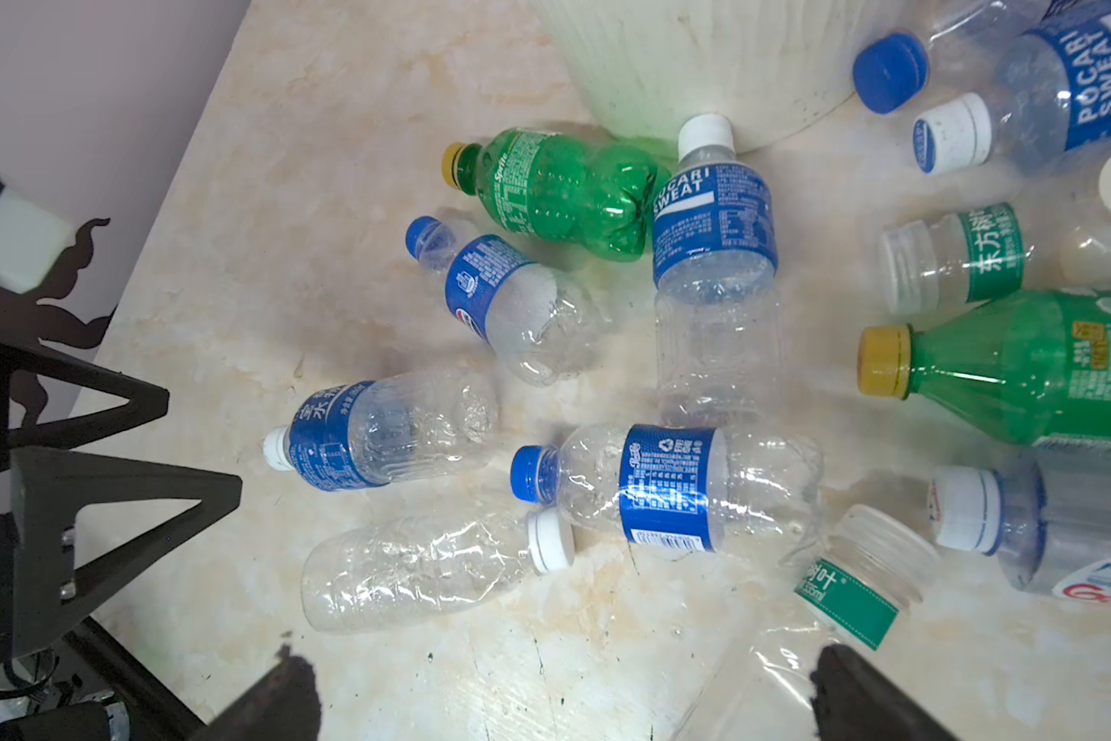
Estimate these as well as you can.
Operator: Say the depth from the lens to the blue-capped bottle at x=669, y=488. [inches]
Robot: 9.2 inches.
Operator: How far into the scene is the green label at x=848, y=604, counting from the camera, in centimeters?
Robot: 21.2 centimeters.
